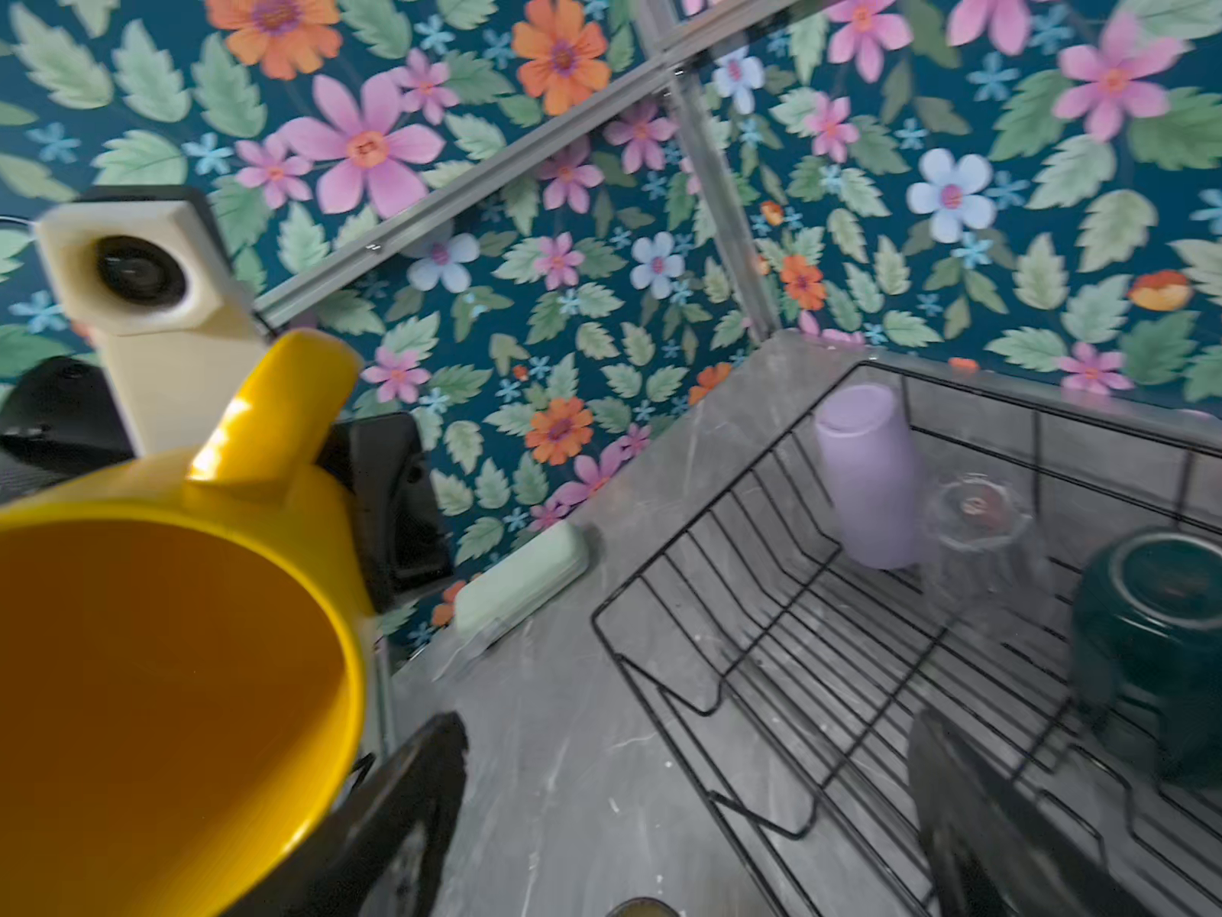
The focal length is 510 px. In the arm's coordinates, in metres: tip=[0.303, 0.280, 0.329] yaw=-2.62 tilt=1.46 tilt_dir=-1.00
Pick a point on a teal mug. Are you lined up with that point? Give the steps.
Teal mug: pixel (1182, 613)
Where the gripper would land if it went straight down: below the image
Error right in the image ≈ 0.165 m
Error up in the image ≈ 0.093 m
Image right, in the arm's axes = (cos(yaw), sin(yaw)) = (cos(-2.62), sin(-2.62)) = (-0.867, -0.498)
Image up, in the arm's axes = (-sin(yaw), cos(yaw)) = (0.498, -0.867)
Move = error right × image right + error up × image up = 0.165 × (-0.867, -0.498) + 0.093 × (0.498, -0.867) = (-0.097, -0.163) m
Goal = tip + move = (0.303, 0.280) + (-0.097, -0.163) = (0.206, 0.117) m
Length of the move = √((-0.097)² + (-0.163)²) = 0.190 m
Lined up (within 0.02 m)? 0.190 ≥ 0.02, so no
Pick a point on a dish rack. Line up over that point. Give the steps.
Dish rack: pixel (780, 654)
Where the gripper would land if it went straight down: below the image
Error right in the image ≈ -0.035 m
Error up in the image ≈ 0.222 m
Image right, in the arm's axes = (cos(yaw), sin(yaw)) = (cos(-2.62), sin(-2.62)) = (-0.867, -0.498)
Image up, in the arm's axes = (-sin(yaw), cos(yaw)) = (0.498, -0.867)
Move = error right × image right + error up × image up = -0.035 × (-0.867, -0.498) + 0.222 × (0.498, -0.867) = (0.141, -0.175) m
Goal = tip + move = (0.303, 0.280) + (0.141, -0.175) = (0.444, 0.105) m
Length of the move = √(0.141² + (-0.175)²) = 0.225 m
Lined up to begin with (within 0.02 m)? 0.225 ≥ 0.02, so no
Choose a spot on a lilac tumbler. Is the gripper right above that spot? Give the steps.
Lilac tumbler: pixel (871, 463)
Where the gripper would land if it went straight down: below the image
Error right in the image ≈ 0.081 m
Error up in the image ≈ 0.252 m
Image right, in the arm's axes = (cos(yaw), sin(yaw)) = (cos(-2.62), sin(-2.62)) = (-0.867, -0.498)
Image up, in the arm's axes = (-sin(yaw), cos(yaw)) = (0.498, -0.867)
Move = error right × image right + error up × image up = 0.081 × (-0.867, -0.498) + 0.252 × (0.498, -0.867) = (0.055, -0.259) m
Goal = tip + move = (0.303, 0.280) + (0.055, -0.259) = (0.358, 0.021) m
Length of the move = √(0.055² + (-0.259)²) = 0.265 m
Lined up (within 0.02 m)? 0.265 ≥ 0.02, so no
